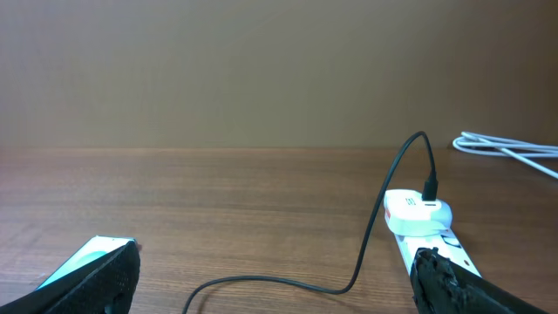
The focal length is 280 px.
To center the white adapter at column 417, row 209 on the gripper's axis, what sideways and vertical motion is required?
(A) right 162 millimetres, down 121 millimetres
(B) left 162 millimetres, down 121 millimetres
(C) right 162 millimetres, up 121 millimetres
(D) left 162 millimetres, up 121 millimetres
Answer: (A)
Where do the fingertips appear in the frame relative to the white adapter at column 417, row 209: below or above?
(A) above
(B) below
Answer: (B)
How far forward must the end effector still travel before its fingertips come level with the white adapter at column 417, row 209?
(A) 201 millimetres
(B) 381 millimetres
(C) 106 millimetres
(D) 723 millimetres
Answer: (A)
